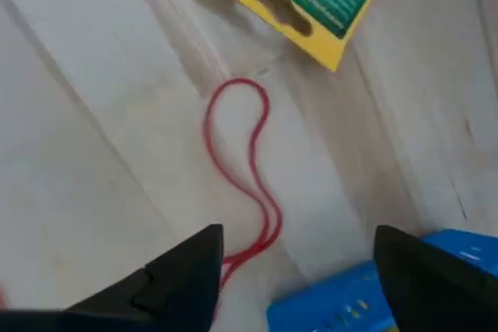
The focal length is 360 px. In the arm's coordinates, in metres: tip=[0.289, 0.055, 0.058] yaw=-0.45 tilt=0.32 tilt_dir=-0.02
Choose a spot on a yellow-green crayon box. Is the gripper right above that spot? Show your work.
Yellow-green crayon box: pixel (313, 8)
Spot straight below the gripper: (246, 183)
Error right in the picture ≈ 0.028 m
Error up in the picture ≈ 0.080 m
Picture right, in the arm's axes = (cos(yaw), sin(yaw)) = (cos(-0.45), sin(-0.45)) = (0.900, -0.435)
Picture up, in the arm's axes = (-sin(yaw), cos(yaw)) = (0.435, 0.900)
Move = error right × picture right + error up × picture up = 0.028 × (0.900, -0.435) + 0.080 × (0.435, 0.900) = (0.060, 0.060) m
New position = tip + move = (0.289, 0.055) + (0.060, 0.060) = (0.349, 0.115) m
Length of the move = √(0.060² + 0.060²) = 0.085 m
Lined up (within 0.02 m)? 0.085 ≥ 0.02, so no
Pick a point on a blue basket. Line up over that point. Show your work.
Blue basket: pixel (335, 313)
Spot straight below the gripper: (246, 183)
Error right in the picture ≈ 0.036 m
Error up in the picture ≈ -0.060 m
Picture right, in the arm's axes = (cos(yaw), sin(yaw)) = (cos(-0.45), sin(-0.45)) = (0.900, -0.435)
Picture up, in the arm's axes = (-sin(yaw), cos(yaw)) = (0.435, 0.900)
Move = error right × picture right + error up × picture up = 0.036 × (0.900, -0.435) + (-0.060) × (0.435, 0.900) = (0.006, -0.070) m
New position = tip + move = (0.289, 0.055) + (0.006, -0.070) = (0.295, -0.015) m
Length of the move = √(0.006² + (-0.070)²) = 0.070 m
Lined up before moving (within 0.02 m)? 0.070 ≥ 0.02, so no
